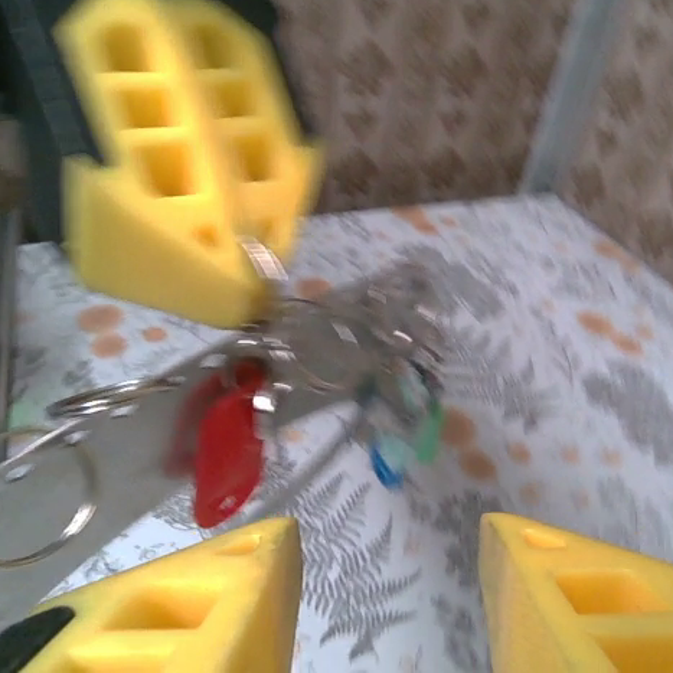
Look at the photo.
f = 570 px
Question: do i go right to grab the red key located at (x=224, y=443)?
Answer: no

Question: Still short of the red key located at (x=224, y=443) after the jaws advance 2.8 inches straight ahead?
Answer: no

